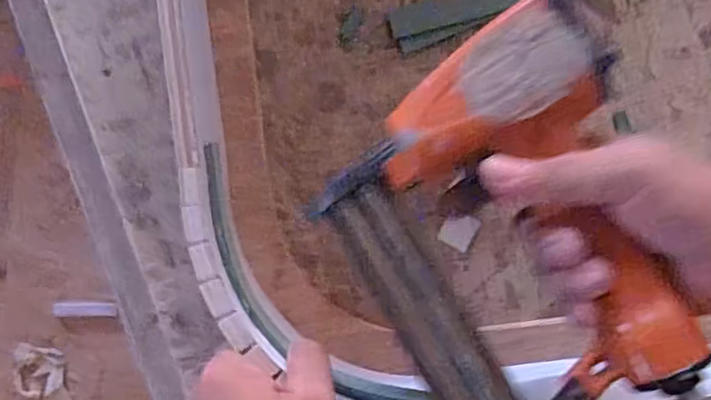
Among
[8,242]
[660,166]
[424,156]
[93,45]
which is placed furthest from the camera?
[8,242]

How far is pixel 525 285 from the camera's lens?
1.038 feet

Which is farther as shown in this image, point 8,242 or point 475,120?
point 8,242

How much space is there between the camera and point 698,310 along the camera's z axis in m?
0.300

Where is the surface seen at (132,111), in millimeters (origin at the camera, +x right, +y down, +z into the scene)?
(-157, -63, 450)

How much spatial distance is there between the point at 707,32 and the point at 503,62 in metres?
0.223

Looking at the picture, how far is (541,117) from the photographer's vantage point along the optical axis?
0.312 meters

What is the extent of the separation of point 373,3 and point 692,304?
281mm

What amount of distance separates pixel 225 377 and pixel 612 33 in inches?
13.53

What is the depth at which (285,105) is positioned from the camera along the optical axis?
0.454 meters

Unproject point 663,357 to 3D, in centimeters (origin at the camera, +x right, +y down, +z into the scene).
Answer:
(14.7, 7.5, 30.6)

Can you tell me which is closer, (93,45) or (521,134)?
(521,134)

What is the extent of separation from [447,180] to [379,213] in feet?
0.132

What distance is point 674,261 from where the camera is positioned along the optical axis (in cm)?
29.6

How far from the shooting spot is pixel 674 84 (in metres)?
0.452

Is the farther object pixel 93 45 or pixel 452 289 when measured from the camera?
pixel 93 45

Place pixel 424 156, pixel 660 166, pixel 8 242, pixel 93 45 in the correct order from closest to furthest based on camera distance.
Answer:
pixel 660 166, pixel 424 156, pixel 93 45, pixel 8 242

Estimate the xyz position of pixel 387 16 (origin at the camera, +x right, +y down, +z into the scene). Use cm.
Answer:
(2.2, -12.9, 45.2)

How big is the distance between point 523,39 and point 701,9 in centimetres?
21.4

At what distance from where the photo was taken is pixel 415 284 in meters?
0.334

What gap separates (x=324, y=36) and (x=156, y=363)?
0.276m

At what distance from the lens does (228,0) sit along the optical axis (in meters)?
0.439

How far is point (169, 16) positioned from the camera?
1.144 ft
